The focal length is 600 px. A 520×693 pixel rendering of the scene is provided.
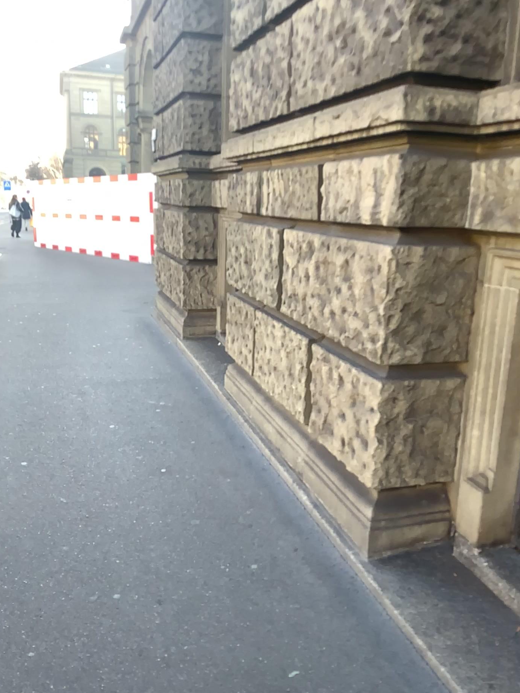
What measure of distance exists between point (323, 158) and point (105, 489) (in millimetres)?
1943

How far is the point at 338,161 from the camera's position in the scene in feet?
8.41

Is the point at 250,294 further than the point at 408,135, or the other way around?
the point at 250,294

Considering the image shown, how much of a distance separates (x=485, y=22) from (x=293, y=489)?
7.14ft

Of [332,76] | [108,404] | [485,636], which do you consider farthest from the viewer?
[108,404]

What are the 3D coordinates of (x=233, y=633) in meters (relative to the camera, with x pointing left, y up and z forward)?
(0.09, -0.98, 2.06)

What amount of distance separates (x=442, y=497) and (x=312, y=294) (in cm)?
107

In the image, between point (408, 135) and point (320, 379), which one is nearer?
point (408, 135)

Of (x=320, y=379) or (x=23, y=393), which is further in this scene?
(x=23, y=393)

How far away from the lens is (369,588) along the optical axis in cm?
227

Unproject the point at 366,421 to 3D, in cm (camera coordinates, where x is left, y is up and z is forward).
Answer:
(-43, -30, 240)

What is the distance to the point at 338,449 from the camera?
2.65m

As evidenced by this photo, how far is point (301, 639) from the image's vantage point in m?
2.04

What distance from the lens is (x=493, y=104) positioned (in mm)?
1981

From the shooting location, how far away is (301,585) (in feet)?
7.59

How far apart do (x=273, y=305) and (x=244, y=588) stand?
159 cm

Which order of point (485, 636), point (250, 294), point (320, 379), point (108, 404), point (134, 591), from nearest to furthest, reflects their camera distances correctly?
point (485, 636)
point (134, 591)
point (320, 379)
point (250, 294)
point (108, 404)

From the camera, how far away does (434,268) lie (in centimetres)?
220

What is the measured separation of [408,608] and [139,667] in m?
0.94

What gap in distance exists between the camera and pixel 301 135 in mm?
2837

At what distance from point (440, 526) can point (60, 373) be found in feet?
11.5

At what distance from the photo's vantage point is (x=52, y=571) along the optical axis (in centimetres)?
239

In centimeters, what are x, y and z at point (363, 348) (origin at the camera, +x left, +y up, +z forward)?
(-41, -1, 237)
